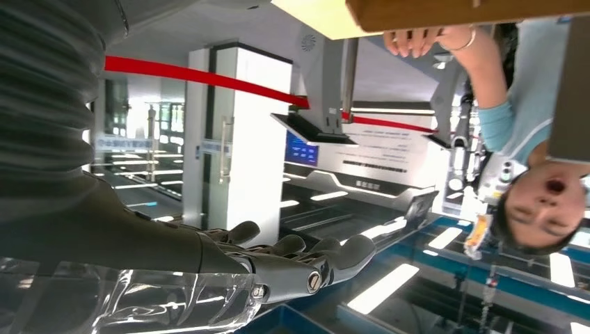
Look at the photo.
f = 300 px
camera depth of the spot at (x=425, y=18)	9.5 inches
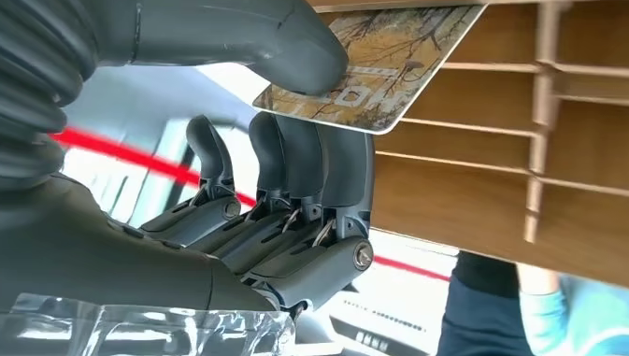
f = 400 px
camera depth of the spot at (x=600, y=217)	7.0 inches
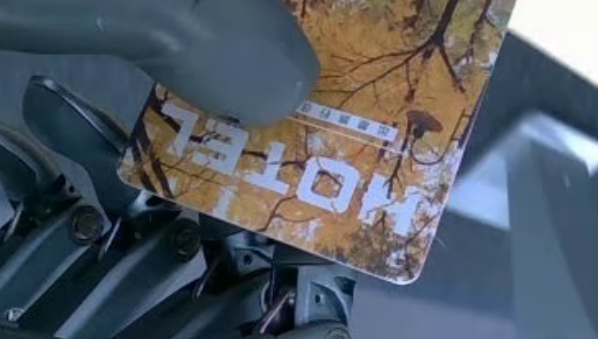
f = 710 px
camera depth of the spot at (x=326, y=180)	5.0 inches
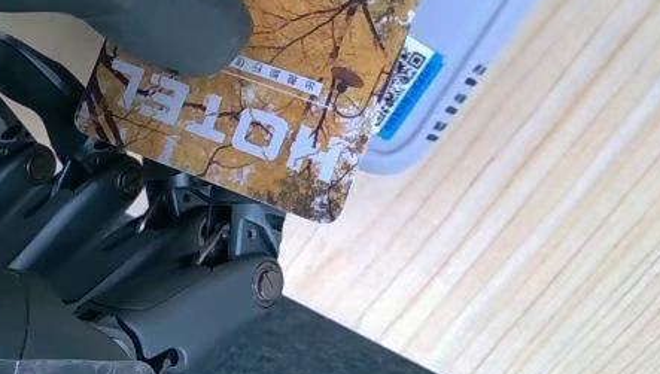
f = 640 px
camera depth of the spot at (x=510, y=330)	8.6 inches
